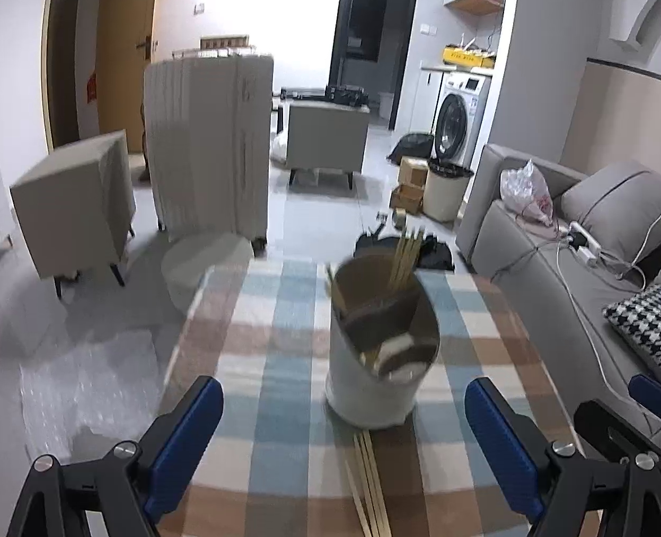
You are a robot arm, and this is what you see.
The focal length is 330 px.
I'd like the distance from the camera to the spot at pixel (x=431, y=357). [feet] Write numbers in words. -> one foot
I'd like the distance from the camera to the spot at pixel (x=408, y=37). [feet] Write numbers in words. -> nine feet
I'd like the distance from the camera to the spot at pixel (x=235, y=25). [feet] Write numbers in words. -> seven feet
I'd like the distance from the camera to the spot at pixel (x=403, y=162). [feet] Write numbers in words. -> seven feet
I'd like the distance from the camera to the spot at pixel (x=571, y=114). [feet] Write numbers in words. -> four feet
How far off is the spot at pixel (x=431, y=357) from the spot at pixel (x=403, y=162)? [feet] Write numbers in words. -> six feet
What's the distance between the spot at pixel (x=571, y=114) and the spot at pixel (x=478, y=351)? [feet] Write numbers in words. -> six feet
